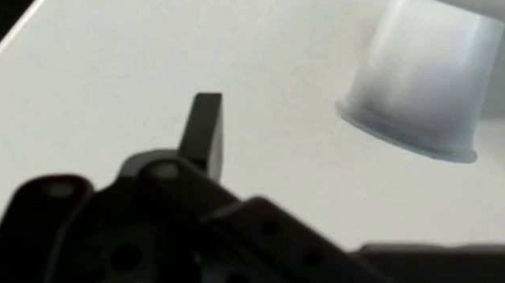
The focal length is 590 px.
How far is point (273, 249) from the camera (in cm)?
8.6
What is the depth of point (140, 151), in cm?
23.2
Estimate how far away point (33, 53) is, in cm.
21.9
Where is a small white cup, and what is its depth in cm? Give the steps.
Position in the image: (411, 102)
Edges: (401, 145), (446, 4)
Size in pixels = √((446 − 401)² + (145 − 4)²) = 148 px
True size ≈ 4.8 cm
Distance = focal length × true size / size in pixels = 590 × 4.8 / 148 = 19.1 cm
